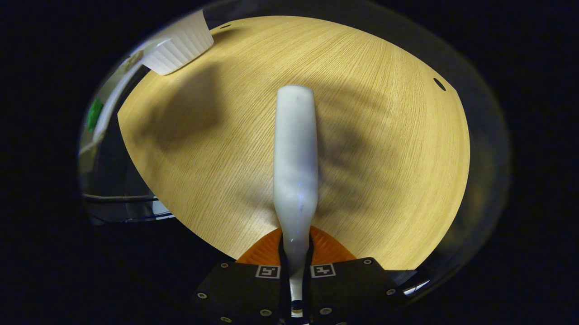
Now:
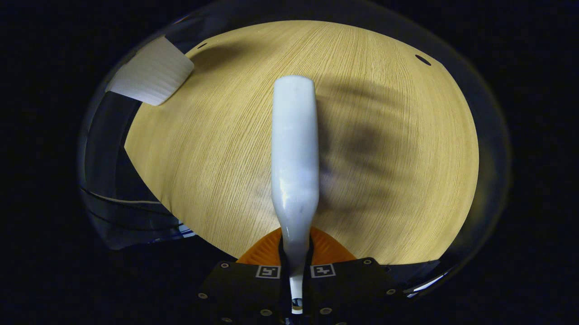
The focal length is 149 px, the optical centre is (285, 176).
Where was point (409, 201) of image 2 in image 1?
[402, 211]
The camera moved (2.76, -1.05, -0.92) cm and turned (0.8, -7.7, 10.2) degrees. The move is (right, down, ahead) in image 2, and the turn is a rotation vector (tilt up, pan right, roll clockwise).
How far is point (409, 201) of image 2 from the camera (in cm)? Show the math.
Match in image 1: (402, 211)
Lens distortion: too large to triangulate
Depth by eye ≈ 13.5 cm
